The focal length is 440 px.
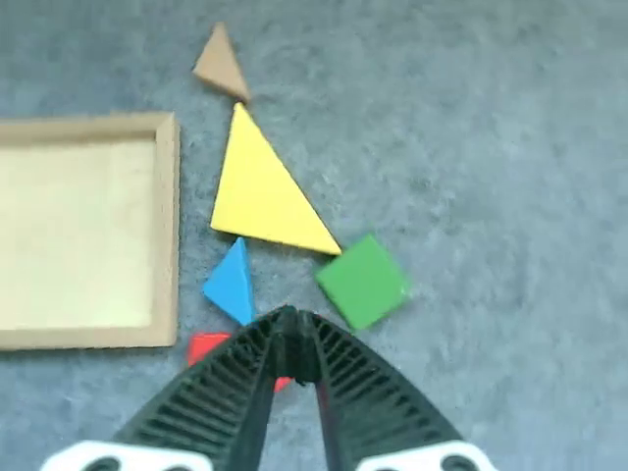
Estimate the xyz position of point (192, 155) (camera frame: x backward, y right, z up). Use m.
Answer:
(-0.240, -0.073, 0.043)

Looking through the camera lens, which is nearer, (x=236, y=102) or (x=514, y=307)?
(x=514, y=307)

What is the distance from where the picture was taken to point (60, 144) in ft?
0.783

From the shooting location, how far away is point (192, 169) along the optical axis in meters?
0.239

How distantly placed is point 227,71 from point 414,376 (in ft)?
0.608

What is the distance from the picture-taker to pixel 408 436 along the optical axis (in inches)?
3.19

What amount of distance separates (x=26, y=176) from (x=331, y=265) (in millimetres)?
173

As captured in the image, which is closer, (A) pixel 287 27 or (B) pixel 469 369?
(B) pixel 469 369

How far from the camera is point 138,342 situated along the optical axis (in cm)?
21.8

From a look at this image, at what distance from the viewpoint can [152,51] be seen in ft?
0.820

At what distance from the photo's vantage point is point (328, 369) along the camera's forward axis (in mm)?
100

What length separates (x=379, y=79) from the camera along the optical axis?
0.238m

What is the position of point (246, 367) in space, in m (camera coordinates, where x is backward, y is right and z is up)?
(-0.101, -0.018, -0.030)

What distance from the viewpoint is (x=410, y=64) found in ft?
0.781

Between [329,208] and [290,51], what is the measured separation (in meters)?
0.091

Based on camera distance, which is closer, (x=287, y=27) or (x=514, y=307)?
(x=514, y=307)

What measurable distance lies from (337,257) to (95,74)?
0.171 meters

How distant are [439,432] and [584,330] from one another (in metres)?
0.170

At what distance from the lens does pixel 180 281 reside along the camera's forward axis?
229mm

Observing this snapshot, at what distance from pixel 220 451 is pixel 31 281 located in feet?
0.674

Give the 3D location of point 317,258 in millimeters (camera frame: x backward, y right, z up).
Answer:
(-227, -5, -12)
